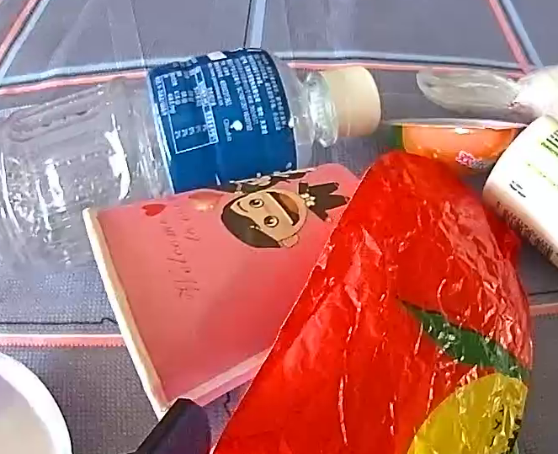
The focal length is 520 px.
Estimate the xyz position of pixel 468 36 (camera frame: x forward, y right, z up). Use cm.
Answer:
(29.5, 11.3, 12.2)

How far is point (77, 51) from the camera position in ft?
0.949

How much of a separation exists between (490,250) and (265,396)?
3.42 inches

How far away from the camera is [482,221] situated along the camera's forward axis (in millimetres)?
162

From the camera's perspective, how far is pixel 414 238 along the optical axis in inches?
5.59

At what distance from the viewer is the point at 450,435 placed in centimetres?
11.7

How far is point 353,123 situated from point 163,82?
7.5 cm

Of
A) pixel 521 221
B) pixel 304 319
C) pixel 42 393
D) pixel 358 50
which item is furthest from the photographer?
pixel 358 50

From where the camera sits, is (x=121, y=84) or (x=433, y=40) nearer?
(x=121, y=84)

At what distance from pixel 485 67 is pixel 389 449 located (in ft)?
0.789

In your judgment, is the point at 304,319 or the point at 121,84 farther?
the point at 121,84

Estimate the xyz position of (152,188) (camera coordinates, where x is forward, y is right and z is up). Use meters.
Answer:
(0.171, -0.043, 0.013)

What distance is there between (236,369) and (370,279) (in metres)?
0.044

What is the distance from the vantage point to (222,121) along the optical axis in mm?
172

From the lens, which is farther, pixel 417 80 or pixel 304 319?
pixel 417 80

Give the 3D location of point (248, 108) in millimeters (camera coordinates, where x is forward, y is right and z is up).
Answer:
(174, -11, 40)

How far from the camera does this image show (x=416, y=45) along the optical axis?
28.6 cm

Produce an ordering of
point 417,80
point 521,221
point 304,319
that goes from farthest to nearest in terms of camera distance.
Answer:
1. point 417,80
2. point 521,221
3. point 304,319

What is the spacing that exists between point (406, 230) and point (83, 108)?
4.69 inches

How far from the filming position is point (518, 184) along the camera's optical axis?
180mm

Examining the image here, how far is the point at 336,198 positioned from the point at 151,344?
0.071 meters

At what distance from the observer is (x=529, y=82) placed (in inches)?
8.97

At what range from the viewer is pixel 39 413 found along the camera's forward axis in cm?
16.1
